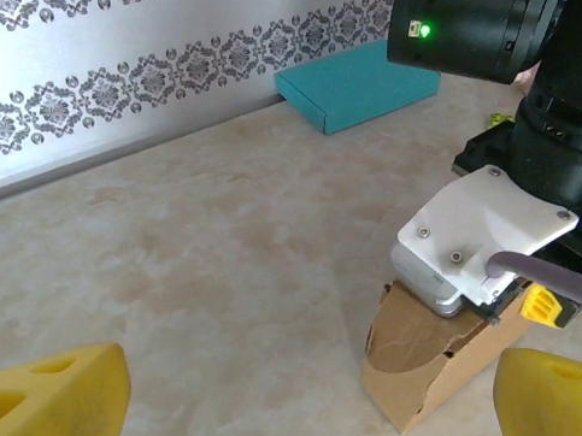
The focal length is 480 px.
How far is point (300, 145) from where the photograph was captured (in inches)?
23.89

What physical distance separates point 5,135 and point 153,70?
0.603 ft

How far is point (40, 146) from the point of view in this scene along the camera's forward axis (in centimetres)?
57.2

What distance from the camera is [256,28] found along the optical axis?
61.9 centimetres

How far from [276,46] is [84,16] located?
0.25 metres

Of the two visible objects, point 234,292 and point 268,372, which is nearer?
point 268,372

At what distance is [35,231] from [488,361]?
46.5 cm

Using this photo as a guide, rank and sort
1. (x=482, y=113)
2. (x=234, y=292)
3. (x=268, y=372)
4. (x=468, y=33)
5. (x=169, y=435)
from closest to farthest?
1. (x=468, y=33)
2. (x=169, y=435)
3. (x=268, y=372)
4. (x=234, y=292)
5. (x=482, y=113)

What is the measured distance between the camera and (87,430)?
0.08 m

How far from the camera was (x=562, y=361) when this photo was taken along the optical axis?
84 millimetres

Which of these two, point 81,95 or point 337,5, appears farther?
point 337,5

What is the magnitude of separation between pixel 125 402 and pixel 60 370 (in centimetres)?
2.1

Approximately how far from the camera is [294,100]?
25.91 inches

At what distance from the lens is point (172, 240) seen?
1.649 ft

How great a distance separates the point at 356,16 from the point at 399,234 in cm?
54.9

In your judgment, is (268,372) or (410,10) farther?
(268,372)

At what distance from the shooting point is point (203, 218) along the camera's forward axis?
1.714 feet

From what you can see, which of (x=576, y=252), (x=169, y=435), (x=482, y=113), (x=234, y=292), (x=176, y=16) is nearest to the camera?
(x=576, y=252)

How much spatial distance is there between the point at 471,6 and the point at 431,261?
0.11 m

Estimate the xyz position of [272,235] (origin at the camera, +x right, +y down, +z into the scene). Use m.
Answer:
(-0.018, 0.018, 0.501)

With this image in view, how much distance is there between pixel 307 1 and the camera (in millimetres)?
633

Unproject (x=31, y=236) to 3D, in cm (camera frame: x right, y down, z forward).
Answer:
(-27.6, 1.9, 51.4)

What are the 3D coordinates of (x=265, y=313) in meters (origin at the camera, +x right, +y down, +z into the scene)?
(-0.022, 0.086, 0.436)
